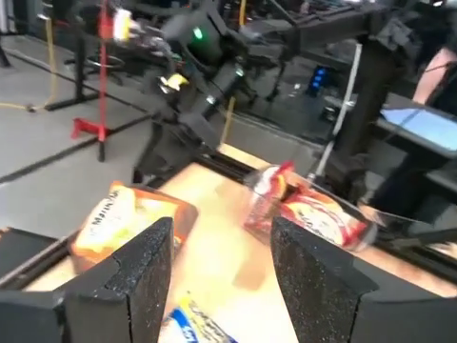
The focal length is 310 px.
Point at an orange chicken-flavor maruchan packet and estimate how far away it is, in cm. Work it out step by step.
Location: (133, 206)
Edges: (79, 231), (194, 206)
Size in pixels = √((194 - 79)² + (231 - 206)²) = 118 px
Real size ≈ 19.5 cm
Distance = focal length · real size / size in pixels = 310 · 19.5 / 118 = 51.2 cm
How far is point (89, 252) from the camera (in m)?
0.408
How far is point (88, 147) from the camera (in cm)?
236.8
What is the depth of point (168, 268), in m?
0.095
